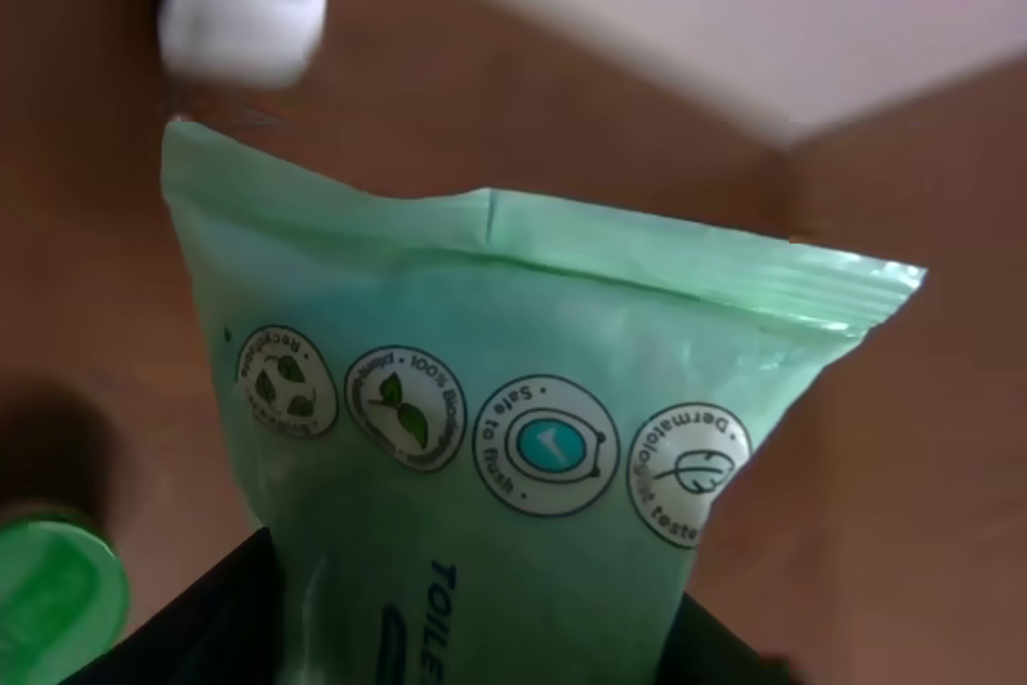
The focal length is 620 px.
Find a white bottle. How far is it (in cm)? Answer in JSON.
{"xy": [240, 40], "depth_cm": 34.5}
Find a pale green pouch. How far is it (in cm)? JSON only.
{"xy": [514, 362], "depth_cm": 7.0}
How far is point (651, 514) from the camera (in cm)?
6.7
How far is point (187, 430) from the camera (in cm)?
35.2
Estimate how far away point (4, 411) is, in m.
0.301
